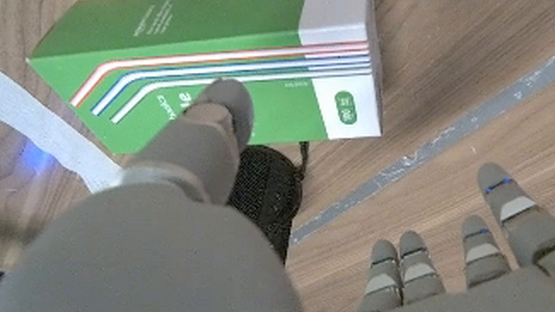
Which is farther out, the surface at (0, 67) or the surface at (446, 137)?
The surface at (0, 67).
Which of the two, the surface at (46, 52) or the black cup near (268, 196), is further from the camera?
The black cup near (268, 196).
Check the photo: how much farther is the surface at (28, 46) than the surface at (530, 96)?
3.0 inches.
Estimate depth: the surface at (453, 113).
11.5 inches.
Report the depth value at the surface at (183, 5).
10.0 inches.
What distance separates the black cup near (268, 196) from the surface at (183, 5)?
5.9 inches.
